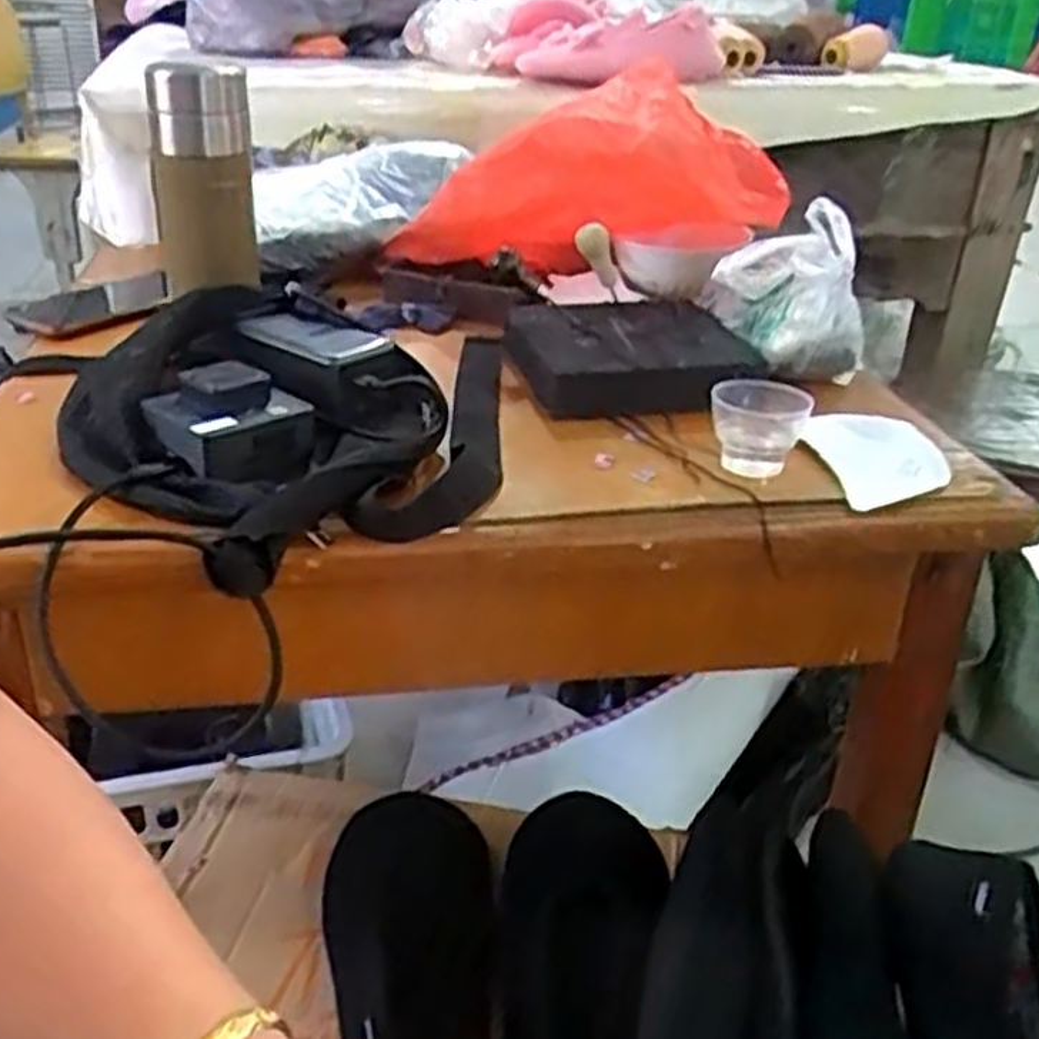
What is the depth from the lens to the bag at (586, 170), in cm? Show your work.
Edges: (386, 257), (779, 169)
Actual span across the view ≈ 33.2 cm
Span in the image = sqrt((779 - 386)^2 + (257 - 169)^2) = 403 px
Focal length ≈ 1050 px
Distance = focal length * actual span / span in the image = 1050 * 33.2 / 403 = 86.5 cm
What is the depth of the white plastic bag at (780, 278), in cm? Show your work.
Edges: (817, 197), (817, 381)
Actual span across the view ≈ 12.8 cm
Span in the image = 381 - 197 = 184 px
Distance = focal length * actual span / span in the image = 1050 * 12.8 / 184 = 73.0 cm
